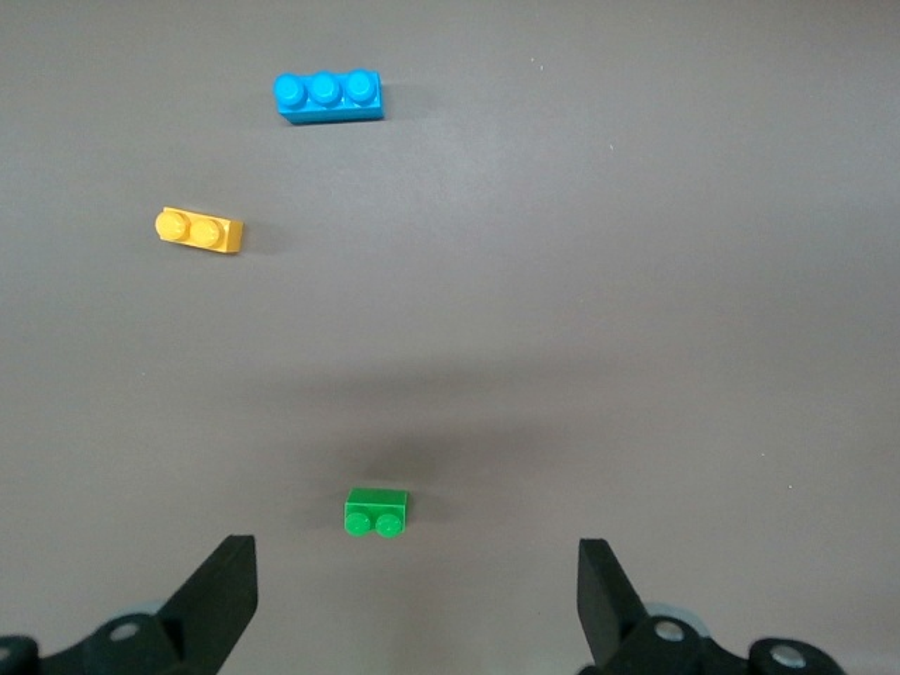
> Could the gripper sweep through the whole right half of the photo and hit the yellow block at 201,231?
No.
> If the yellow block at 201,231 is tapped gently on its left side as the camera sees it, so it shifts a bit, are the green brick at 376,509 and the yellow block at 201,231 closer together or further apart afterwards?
Closer together.
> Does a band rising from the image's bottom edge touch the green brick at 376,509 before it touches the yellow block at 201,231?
Yes.
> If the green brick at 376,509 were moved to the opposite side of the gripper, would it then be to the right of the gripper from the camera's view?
Yes.
